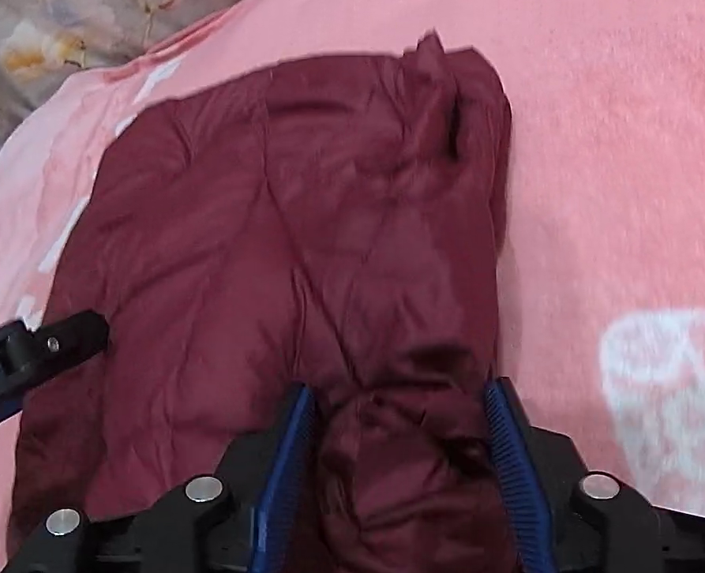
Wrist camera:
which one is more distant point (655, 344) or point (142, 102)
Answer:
Point (142, 102), by depth.
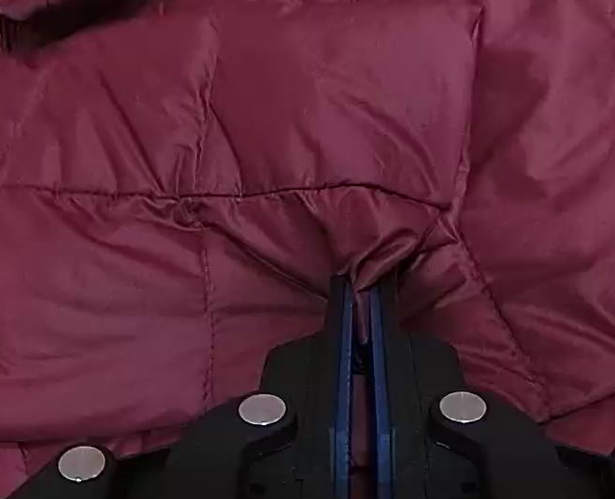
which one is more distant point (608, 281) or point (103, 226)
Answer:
Point (103, 226), by depth.
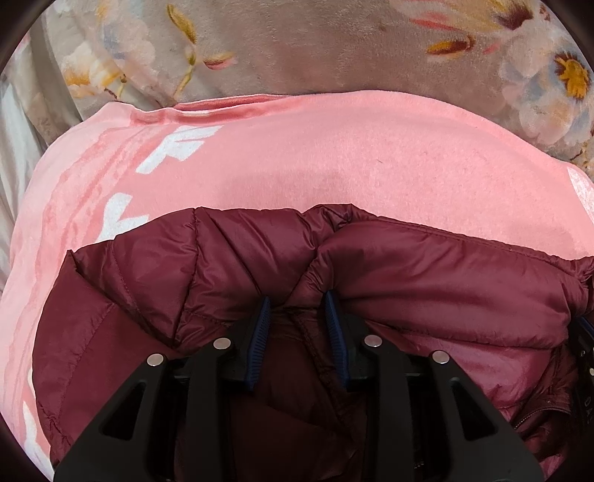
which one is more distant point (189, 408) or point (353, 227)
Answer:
Point (353, 227), by depth.
